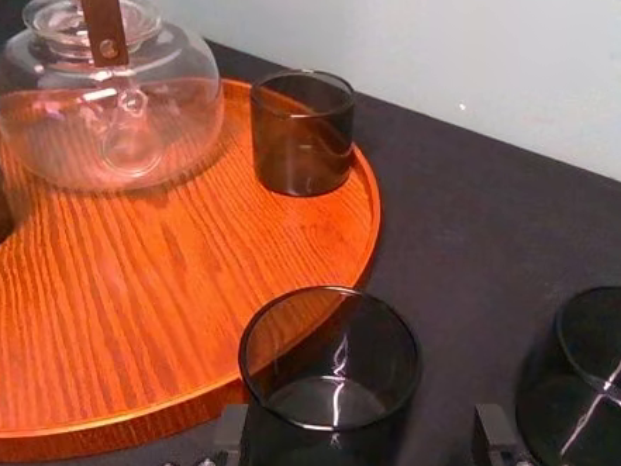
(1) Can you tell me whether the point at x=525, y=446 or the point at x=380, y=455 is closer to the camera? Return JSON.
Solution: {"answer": "point at x=380, y=455"}
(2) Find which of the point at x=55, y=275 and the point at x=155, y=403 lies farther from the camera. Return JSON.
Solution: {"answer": "point at x=55, y=275"}
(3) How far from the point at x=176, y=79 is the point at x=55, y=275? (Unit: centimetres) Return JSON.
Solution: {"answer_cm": 13.4}
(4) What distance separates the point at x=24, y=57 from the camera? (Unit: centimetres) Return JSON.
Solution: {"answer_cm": 33.4}
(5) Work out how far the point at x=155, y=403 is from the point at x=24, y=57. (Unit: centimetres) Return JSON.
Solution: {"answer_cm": 22.8}
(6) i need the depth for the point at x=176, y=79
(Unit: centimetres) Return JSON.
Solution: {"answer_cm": 34.2}
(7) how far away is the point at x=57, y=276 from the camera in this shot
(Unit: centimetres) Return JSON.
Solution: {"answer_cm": 30.1}
